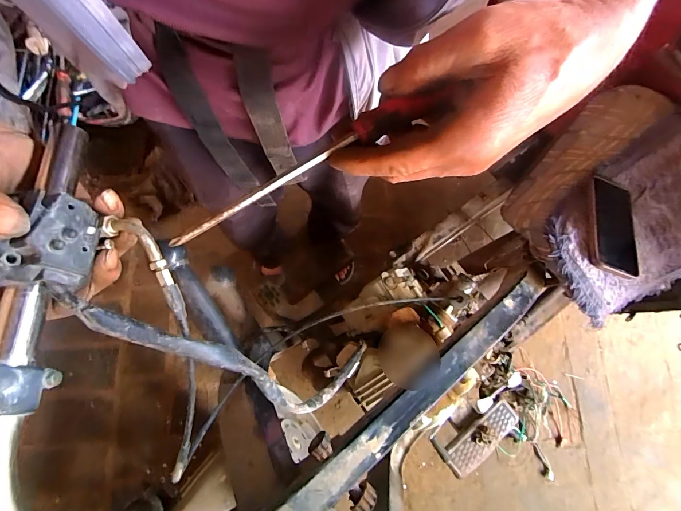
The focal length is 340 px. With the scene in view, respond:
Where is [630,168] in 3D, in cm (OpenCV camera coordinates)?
(48.0, -14.4, 56.6)

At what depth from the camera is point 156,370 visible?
1.187m

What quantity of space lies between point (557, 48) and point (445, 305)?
19.81 inches

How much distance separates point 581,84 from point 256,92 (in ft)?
0.799

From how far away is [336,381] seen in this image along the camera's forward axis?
0.456m

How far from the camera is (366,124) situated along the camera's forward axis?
0.213 m

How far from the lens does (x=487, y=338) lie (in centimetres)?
48.3

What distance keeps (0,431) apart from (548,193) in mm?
697

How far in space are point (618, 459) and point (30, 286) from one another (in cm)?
160.6

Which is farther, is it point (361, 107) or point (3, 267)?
point (361, 107)

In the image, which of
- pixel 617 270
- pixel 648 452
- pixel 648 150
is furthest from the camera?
pixel 648 452

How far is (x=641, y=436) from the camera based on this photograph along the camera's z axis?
1.175 m

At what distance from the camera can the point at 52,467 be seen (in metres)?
1.047

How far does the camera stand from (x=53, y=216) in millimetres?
196

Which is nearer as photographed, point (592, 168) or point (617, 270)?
point (617, 270)

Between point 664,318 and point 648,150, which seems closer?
point 648,150

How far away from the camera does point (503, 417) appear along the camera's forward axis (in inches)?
35.23

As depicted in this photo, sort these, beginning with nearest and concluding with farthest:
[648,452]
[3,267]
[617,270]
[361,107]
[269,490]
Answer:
1. [3,267]
2. [361,107]
3. [269,490]
4. [617,270]
5. [648,452]

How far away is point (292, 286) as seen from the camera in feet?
3.178

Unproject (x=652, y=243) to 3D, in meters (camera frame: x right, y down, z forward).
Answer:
(0.520, -0.021, 0.570)

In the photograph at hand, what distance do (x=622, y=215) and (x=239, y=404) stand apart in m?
0.666

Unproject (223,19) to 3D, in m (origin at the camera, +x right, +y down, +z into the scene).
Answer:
(-0.079, -0.160, 0.231)

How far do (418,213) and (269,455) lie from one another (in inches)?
40.19
